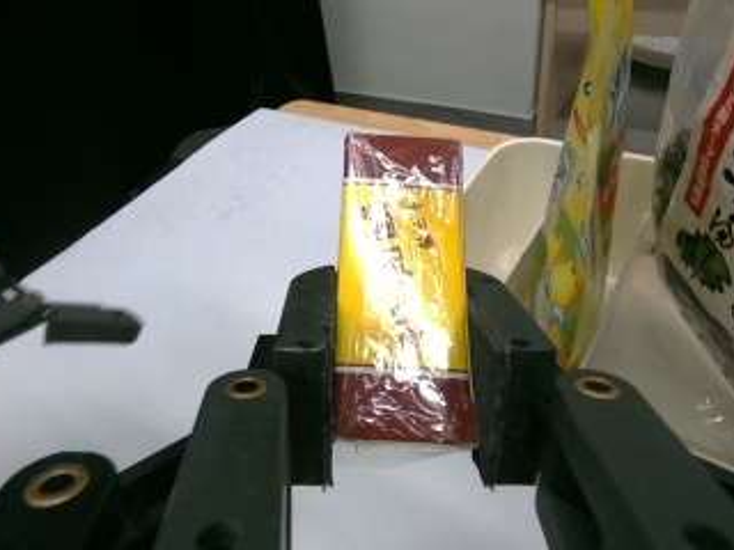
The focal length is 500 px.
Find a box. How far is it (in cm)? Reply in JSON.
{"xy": [402, 230], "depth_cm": 10.2}
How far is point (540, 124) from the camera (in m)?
1.471
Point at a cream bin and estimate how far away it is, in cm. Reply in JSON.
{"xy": [512, 211], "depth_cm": 33.2}
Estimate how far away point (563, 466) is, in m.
0.070
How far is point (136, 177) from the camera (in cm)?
156.1
